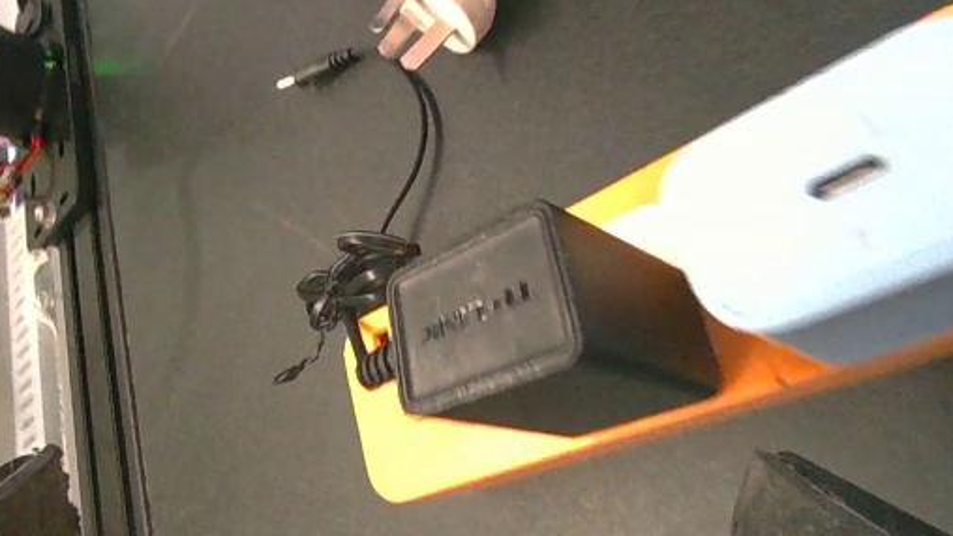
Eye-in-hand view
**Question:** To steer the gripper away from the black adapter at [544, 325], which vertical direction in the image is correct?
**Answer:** down

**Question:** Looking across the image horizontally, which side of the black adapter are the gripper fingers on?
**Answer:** left

